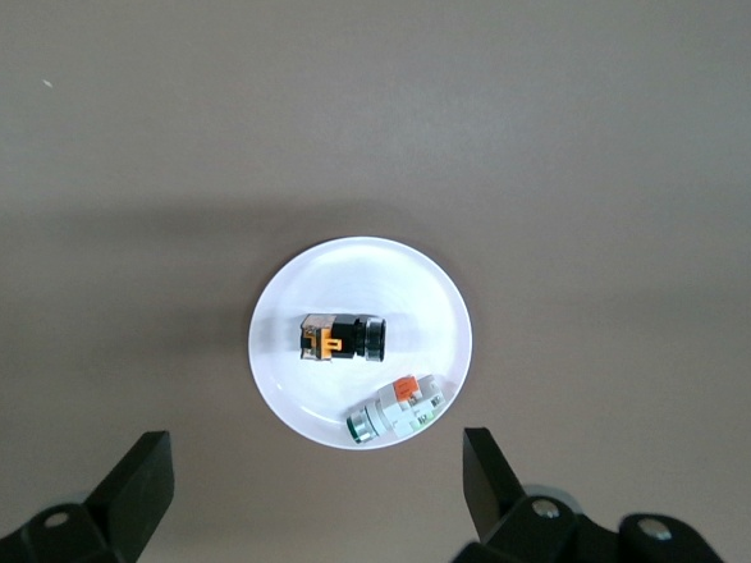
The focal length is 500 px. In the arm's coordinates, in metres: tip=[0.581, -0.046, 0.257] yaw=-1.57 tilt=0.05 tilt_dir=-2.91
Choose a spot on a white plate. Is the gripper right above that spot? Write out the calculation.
White plate: pixel (321, 279)
Spot straight below the gripper: (330, 280)
Gap right in the image ≈ -0.007 m
Gap up in the image ≈ 0.001 m
Image right, in the arm's axes = (cos(yaw), sin(yaw)) = (cos(-1.57), sin(-1.57)) = (0.001, -1.000)
Image up, in the arm's axes = (-sin(yaw), cos(yaw)) = (1.000, 0.001)
Move = gap right × image right + gap up × image up = -0.007 × (0.001, -1.000) + 0.001 × (1.000, 0.001) = (0.001, 0.007) m
Goal = tip + move = (0.581, -0.046) + (0.001, 0.007) = (0.582, -0.039) m
Length of the move = √(0.001² + 0.007²) = 0.007 m
Lined up (within 0.02 m)? 0.007 < 0.02, so yes
